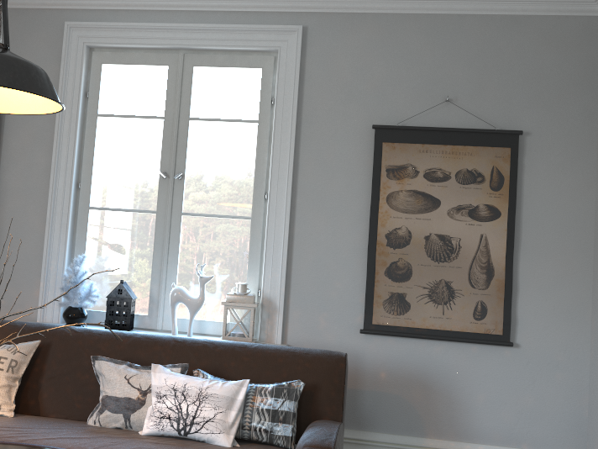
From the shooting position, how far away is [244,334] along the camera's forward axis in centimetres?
399

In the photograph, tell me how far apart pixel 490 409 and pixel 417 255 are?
0.88 metres

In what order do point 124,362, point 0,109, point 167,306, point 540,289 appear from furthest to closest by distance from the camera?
point 167,306, point 540,289, point 124,362, point 0,109

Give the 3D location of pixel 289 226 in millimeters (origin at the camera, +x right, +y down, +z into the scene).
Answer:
(-55, 11, 4152)

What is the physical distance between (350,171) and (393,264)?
1.83ft

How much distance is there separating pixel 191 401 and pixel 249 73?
1956 mm

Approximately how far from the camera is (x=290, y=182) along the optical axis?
163 inches

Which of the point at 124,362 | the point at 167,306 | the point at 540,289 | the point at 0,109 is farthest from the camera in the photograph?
the point at 167,306

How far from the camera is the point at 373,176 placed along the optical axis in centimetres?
408

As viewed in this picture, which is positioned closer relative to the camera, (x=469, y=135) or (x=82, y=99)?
(x=469, y=135)

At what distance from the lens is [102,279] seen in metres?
4.32

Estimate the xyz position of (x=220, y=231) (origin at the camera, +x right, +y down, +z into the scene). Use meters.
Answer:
(-0.45, 0.04, 4.26)

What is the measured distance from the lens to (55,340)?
366 cm

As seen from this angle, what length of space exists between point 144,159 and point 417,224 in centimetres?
162

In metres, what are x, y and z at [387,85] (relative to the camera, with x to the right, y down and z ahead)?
(0.49, -0.77, 4.15)

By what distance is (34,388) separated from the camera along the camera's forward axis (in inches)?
142

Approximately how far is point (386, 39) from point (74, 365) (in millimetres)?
2402

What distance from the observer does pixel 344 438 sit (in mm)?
4058

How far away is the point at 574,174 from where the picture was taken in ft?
13.2

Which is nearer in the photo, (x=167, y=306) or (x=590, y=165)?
(x=590, y=165)

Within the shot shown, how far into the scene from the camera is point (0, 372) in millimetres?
3467

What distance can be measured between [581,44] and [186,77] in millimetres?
2194
